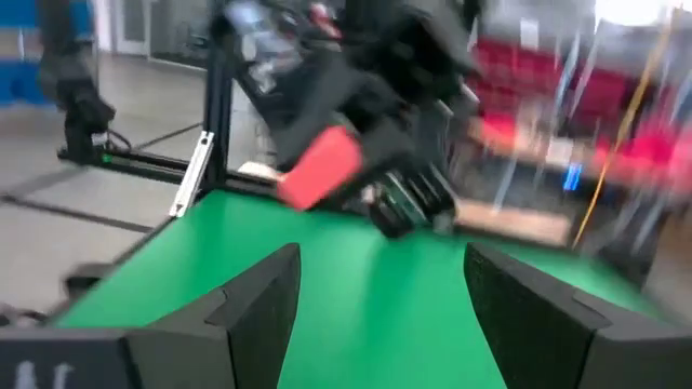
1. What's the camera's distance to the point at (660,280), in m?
About 2.443 m
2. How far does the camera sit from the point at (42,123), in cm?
About 317.0 cm
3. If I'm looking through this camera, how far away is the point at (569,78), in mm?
About 3210 mm
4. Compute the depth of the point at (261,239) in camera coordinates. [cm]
About 49.1 cm
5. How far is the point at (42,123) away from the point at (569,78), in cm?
About 486.3 cm
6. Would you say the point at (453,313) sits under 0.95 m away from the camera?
Yes
